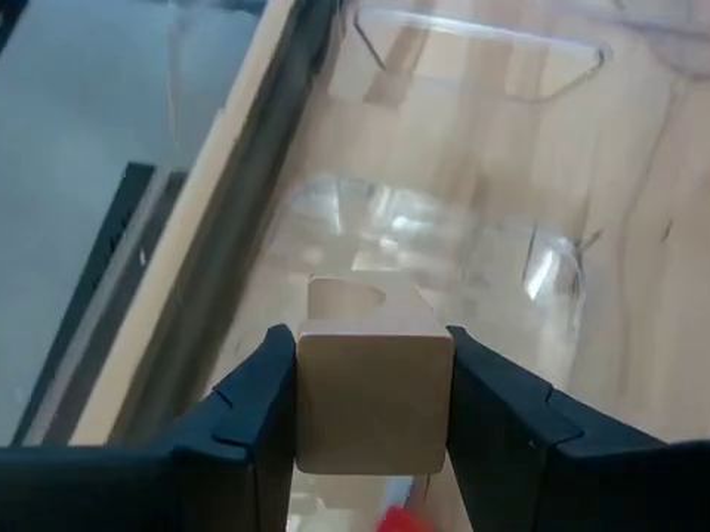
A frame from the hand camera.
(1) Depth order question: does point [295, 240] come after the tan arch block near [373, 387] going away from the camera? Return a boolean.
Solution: True
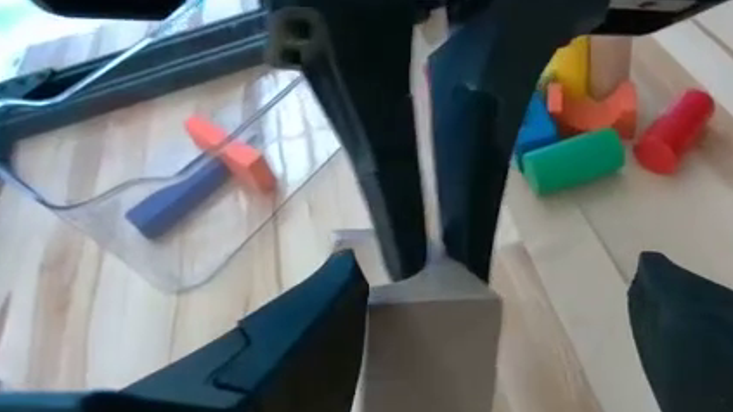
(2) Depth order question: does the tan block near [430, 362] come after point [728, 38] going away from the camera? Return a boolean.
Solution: False
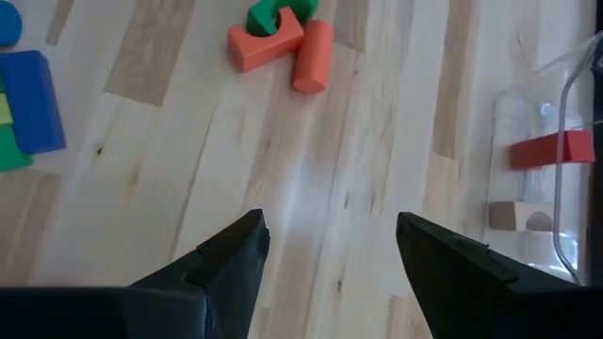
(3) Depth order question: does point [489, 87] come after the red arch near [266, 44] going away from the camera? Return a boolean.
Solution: True
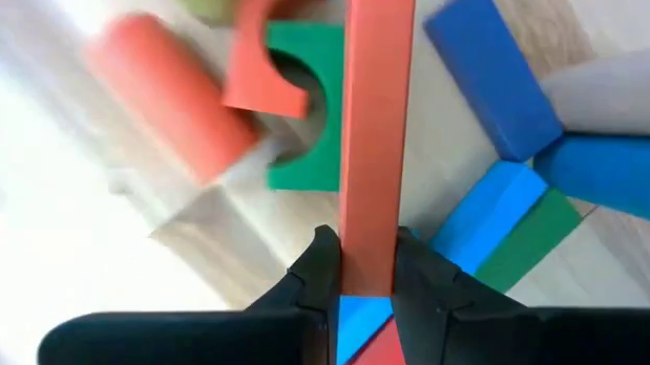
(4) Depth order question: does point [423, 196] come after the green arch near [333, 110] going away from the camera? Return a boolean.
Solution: True
